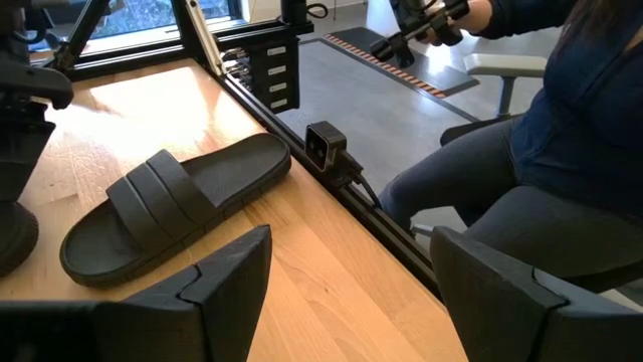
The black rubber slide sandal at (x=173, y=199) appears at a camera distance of 28.8 cm.
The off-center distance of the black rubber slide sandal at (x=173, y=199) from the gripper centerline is 14.5 cm to the left.
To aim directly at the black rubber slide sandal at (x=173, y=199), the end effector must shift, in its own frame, down.
